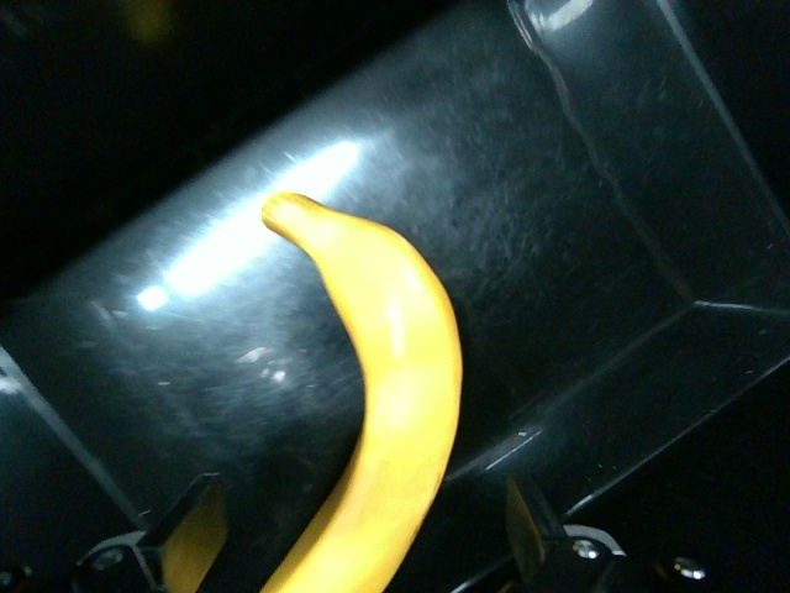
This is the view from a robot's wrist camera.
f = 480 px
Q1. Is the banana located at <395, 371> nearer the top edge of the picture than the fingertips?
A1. Yes

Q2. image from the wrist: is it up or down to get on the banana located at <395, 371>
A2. Up

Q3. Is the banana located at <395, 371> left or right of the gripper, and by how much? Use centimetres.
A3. Right: 0.9 cm

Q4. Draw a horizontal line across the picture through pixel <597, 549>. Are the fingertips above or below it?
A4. Above

